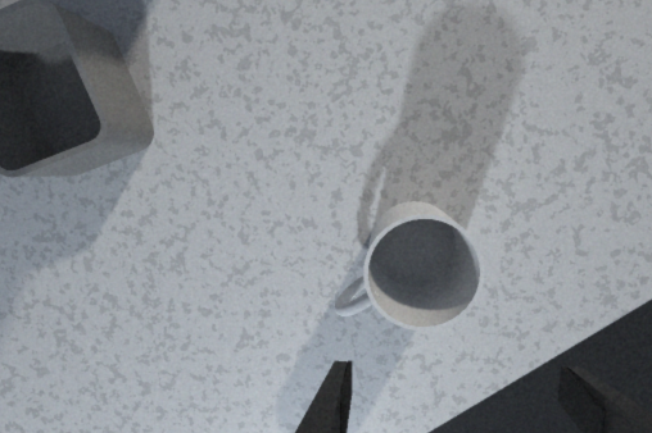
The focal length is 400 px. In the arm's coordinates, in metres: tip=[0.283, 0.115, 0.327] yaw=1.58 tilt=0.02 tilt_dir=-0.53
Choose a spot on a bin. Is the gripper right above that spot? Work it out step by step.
Bin: at (48, 94)
Where the gripper would land: (409, 237)
Offset right in the picture ≈ -0.321 m
Offset up in the picture ≈ 0.121 m
Picture right, in the arm's axes = (cos(yaw), sin(yaw)) = (cos(1.58), sin(1.58)) = (-0.009, 1.000)
Picture up, in the arm's axes = (-sin(yaw), cos(yaw)) = (-1.000, -0.009)
Move = offset right × picture right + offset up × picture up = -0.321 × (-0.009, 1.000) + 0.121 × (-1.000, -0.009) = (-0.118, -0.322) m
Target = tip + move = (0.283, 0.115) + (-0.118, -0.322) = (0.165, -0.207) m
Length of the move = √((-0.118)² + (-0.322)²) = 0.343 m
Lined up (within 0.02 m)? 0.343 ≥ 0.02, so no
